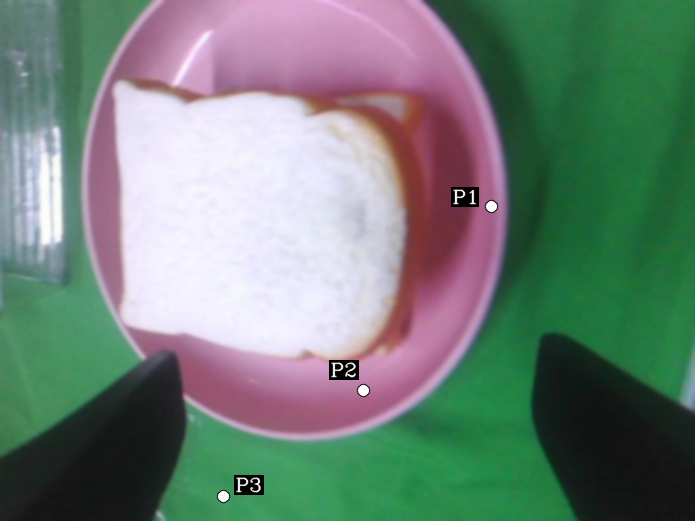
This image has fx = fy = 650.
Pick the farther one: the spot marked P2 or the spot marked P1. That would be the spot marked P2.
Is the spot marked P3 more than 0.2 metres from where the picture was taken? yes
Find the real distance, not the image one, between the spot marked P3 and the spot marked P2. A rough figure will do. 0.11 metres
